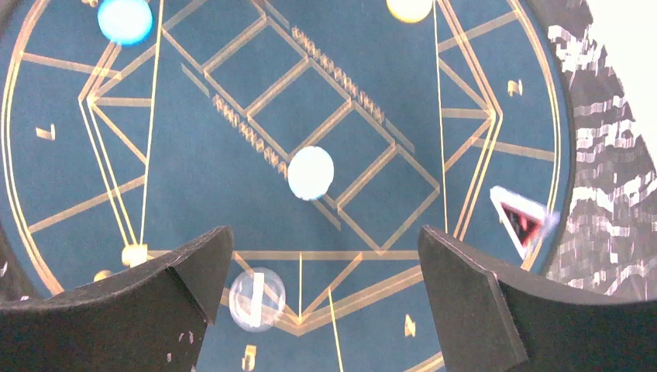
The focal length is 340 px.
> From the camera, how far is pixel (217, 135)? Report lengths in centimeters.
32.6 cm
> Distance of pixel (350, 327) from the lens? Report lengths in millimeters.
311 mm
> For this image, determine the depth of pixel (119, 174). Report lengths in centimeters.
31.2 cm
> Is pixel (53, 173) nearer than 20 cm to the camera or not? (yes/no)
no
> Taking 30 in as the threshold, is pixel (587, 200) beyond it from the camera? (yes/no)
no
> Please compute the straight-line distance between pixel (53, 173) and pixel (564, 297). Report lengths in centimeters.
38.8 cm
